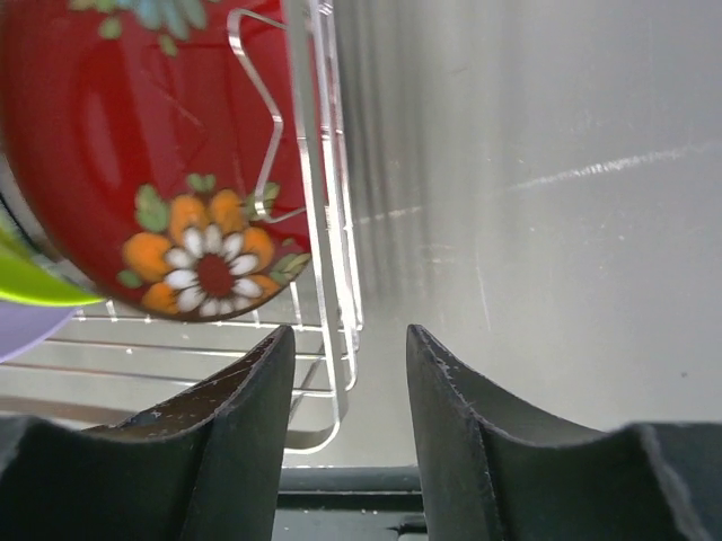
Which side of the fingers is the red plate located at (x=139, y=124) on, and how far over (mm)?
left by 85 mm

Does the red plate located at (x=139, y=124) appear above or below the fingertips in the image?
above

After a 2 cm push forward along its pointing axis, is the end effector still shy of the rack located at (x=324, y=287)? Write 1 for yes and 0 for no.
1

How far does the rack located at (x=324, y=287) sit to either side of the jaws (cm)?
left by 1.1 cm

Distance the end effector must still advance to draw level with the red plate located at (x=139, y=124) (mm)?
~79 mm

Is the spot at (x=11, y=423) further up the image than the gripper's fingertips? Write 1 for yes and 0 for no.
0

